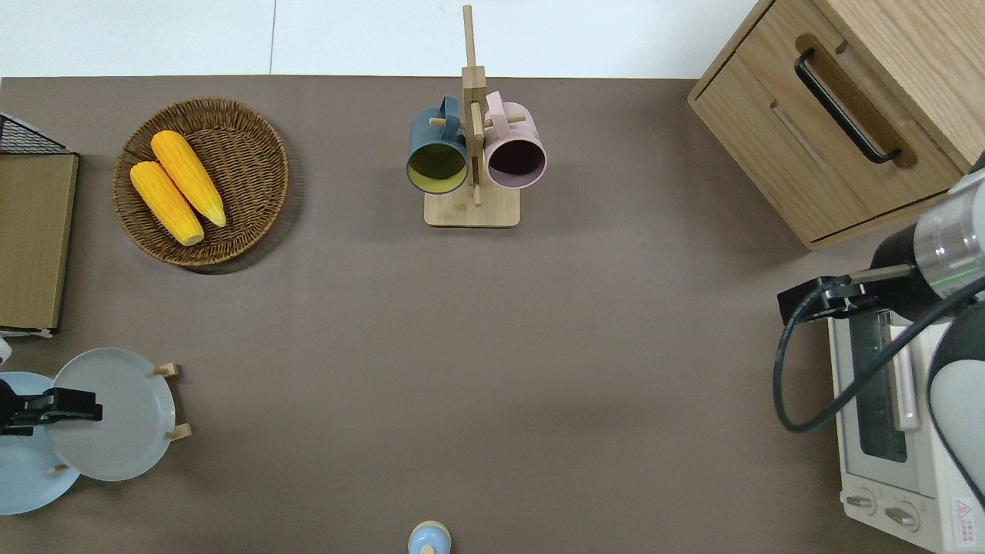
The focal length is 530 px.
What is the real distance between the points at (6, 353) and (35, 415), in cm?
11.1
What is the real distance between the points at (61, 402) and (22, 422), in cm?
4.9
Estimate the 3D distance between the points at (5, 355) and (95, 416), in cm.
17.3
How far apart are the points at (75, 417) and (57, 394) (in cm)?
5.6
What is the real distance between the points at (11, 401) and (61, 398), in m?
0.04
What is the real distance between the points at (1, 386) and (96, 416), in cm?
12.3
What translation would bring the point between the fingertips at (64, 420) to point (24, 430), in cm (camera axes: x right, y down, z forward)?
-3.9, 0.9, -1.5
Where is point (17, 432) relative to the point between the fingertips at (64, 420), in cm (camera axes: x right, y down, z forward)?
-3.8, 0.8, -2.5
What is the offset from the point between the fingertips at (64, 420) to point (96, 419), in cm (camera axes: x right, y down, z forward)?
4.8, -0.3, -0.9
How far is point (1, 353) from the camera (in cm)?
53.1
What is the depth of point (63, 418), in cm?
63.6
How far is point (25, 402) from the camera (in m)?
0.59
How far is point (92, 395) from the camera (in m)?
0.65
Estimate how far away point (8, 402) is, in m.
0.57
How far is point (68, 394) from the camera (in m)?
0.61
